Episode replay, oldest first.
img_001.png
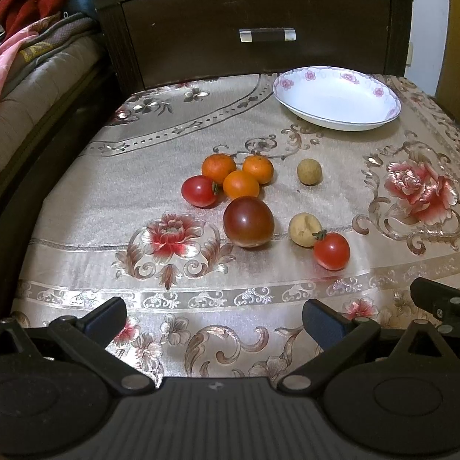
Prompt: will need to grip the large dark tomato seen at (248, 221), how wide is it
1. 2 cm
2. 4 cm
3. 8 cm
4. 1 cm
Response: 2.

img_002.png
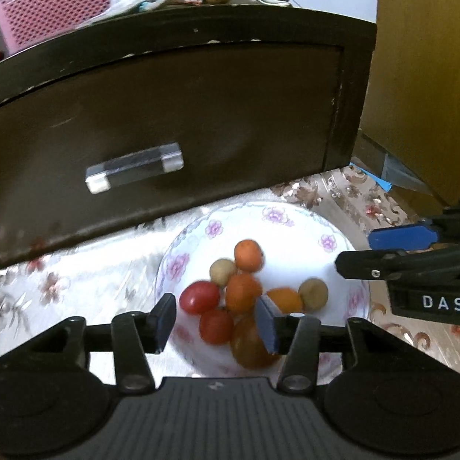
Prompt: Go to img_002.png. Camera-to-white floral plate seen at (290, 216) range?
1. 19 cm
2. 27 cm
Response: 2.

